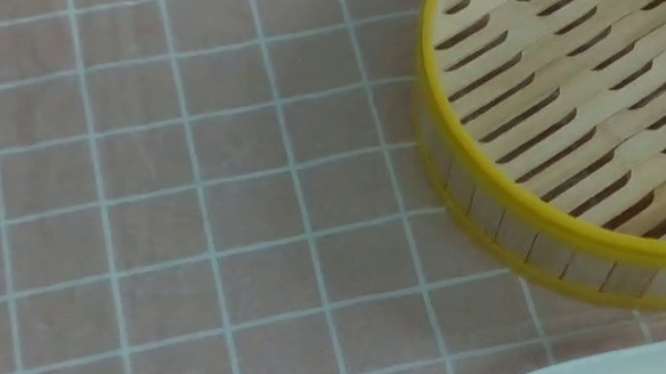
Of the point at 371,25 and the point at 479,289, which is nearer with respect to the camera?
the point at 479,289

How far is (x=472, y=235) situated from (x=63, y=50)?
0.24 meters

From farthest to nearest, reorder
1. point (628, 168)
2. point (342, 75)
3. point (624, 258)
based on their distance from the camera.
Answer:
1. point (342, 75)
2. point (628, 168)
3. point (624, 258)

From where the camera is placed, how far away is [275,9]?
1.844 feet

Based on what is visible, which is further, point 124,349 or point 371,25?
point 371,25

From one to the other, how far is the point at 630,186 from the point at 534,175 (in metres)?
0.04

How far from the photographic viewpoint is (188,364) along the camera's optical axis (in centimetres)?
47.4

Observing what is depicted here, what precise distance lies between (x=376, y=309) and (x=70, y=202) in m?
0.16

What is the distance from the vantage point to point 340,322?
1.583 feet

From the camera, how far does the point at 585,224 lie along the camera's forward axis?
0.43 metres

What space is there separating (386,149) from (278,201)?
61mm

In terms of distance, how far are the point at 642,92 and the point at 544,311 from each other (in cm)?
11.8

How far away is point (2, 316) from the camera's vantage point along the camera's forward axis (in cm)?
48.5

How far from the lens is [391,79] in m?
0.54

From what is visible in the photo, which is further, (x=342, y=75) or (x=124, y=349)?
(x=342, y=75)

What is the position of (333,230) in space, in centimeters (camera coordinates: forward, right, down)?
(50.4, 0.0, 2.2)

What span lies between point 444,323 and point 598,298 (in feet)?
0.24

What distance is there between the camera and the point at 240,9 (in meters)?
0.56

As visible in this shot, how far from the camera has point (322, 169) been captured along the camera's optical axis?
51.9cm

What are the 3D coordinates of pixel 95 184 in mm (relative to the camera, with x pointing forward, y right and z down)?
(515, -118, -1)

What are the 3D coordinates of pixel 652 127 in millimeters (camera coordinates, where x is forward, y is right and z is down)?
(499, 155, -29)

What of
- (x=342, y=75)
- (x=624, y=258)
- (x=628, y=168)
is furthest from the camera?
(x=342, y=75)

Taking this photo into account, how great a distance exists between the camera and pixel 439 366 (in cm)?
47.2
